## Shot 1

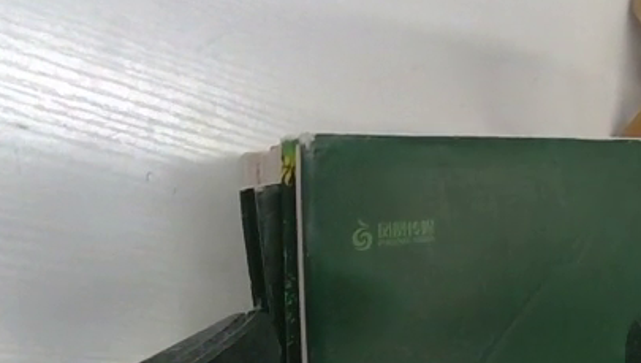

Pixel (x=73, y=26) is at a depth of 29.9 centimetres.
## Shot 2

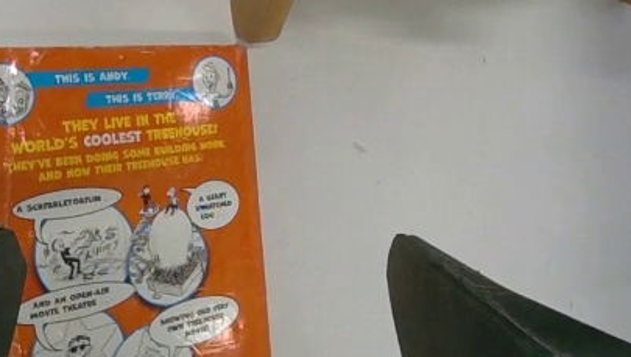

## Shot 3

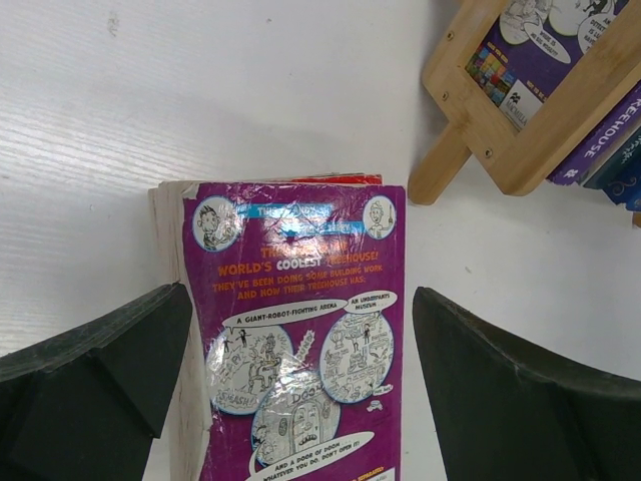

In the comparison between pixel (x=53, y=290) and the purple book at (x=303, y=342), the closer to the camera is the purple book at (x=303, y=342).
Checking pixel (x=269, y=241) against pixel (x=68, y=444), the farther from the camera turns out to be pixel (x=269, y=241).
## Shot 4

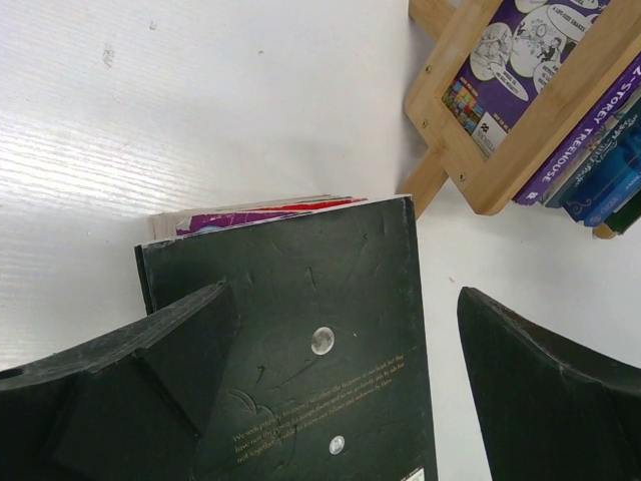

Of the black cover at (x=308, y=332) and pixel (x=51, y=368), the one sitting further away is the black cover at (x=308, y=332).
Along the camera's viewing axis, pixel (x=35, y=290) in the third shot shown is 25.9 centimetres out.
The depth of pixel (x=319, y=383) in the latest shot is 21.8 centimetres.
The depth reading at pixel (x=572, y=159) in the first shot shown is 19.8 centimetres.
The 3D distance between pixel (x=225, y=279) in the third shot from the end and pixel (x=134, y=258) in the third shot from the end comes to 4.7 centimetres.
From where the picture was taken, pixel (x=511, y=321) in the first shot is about 19.0 centimetres away.
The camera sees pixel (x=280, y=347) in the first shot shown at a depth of 17.2 centimetres.
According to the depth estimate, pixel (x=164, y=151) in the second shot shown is 27.6 centimetres from the camera.
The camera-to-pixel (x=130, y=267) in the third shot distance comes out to 28.2 centimetres.
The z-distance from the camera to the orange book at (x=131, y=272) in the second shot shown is 26.7 centimetres.
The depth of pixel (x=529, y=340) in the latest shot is 8.8 centimetres.
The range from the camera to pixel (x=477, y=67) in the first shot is 35.1 centimetres.
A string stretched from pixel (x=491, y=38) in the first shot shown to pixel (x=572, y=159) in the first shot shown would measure 17.0 centimetres.
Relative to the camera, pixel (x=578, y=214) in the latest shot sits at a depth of 33.1 centimetres.
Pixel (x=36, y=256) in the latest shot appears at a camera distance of 27.8 centimetres.
